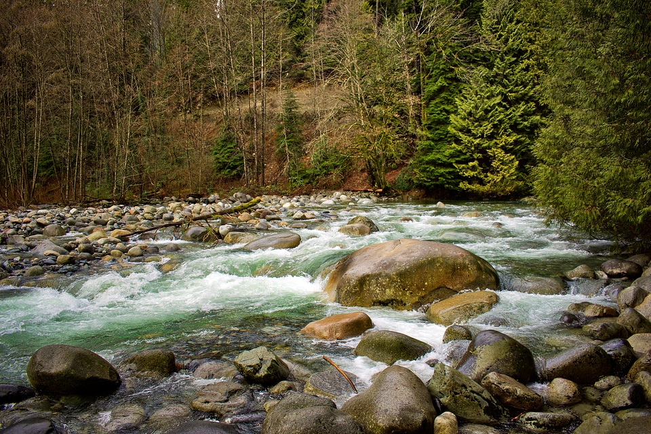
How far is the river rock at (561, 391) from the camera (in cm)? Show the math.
Opposite edges: (546, 392), (581, 392)
Actual size: about 30.5 cm
Apparent size = 581 - 546 = 35 px
Focal length: about 420 px
Depth = focal length * actual size / apparent size = 420 * 30.5 / 35 = 366.0 cm
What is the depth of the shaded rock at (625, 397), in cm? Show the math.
Opposite edges: (600, 401), (643, 393)
Actual size: about 36.4 cm
Apparent size = sqrt((643 - 600)^2 + (401 - 393)^2) = 44 px
Depth = focal length * actual size / apparent size = 420 * 36.4 / 44 = 347.5 cm
